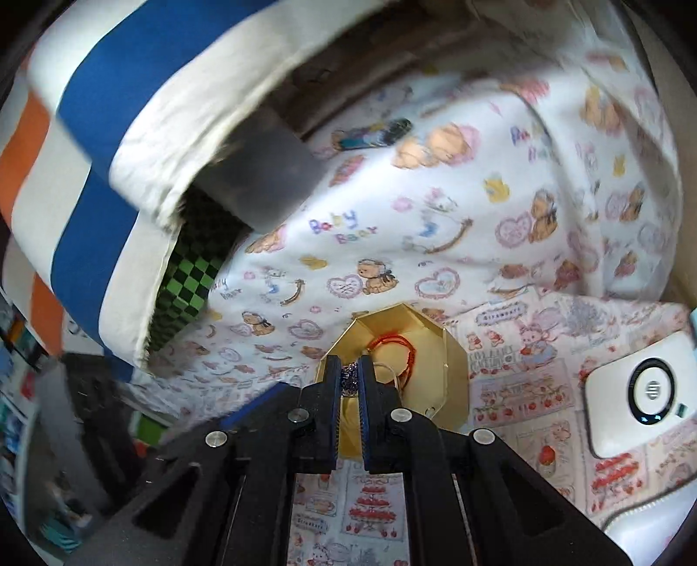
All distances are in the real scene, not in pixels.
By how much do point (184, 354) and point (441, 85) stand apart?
17.89 inches

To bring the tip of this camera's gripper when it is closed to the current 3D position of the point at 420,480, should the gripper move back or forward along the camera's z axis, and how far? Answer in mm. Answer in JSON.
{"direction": "back", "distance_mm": 78}

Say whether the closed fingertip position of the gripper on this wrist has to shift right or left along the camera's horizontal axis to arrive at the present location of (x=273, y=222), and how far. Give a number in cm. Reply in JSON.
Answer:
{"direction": "left", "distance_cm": 5.7}

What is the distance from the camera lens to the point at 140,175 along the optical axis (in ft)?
0.297

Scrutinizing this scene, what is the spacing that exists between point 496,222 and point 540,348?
0.094 metres

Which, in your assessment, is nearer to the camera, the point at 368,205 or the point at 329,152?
the point at 368,205

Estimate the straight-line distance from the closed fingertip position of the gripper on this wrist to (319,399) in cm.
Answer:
3.9

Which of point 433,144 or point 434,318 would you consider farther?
point 434,318

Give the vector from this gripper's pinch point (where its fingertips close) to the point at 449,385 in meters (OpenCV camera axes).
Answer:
(0.059, 0.018, 0.014)

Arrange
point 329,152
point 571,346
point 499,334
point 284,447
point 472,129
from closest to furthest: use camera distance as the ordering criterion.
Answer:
point 284,447
point 472,129
point 571,346
point 499,334
point 329,152

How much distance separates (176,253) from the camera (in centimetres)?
21.5

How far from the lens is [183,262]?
0.719ft

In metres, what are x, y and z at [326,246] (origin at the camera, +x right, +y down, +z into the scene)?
(-0.014, -0.031, 0.176)

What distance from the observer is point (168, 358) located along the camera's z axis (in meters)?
0.365

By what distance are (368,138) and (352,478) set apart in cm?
25.1

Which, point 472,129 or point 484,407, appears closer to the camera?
point 472,129

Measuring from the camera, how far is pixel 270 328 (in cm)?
26.3

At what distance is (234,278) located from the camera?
21.1 centimetres

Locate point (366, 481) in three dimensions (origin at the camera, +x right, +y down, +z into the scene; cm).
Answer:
(1.4, 14.7, 17.0)

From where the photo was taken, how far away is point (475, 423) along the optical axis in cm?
14.7

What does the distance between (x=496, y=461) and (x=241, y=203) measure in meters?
0.207

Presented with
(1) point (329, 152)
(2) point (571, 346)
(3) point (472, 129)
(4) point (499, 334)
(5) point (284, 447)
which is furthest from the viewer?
(1) point (329, 152)

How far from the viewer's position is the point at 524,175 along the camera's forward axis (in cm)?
12.1

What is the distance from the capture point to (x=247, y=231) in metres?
0.250

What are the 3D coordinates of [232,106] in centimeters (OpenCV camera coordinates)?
(-5.6, -9.1, 9.7)

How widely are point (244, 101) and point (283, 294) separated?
0.156 meters

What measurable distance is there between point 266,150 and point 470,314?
0.664ft
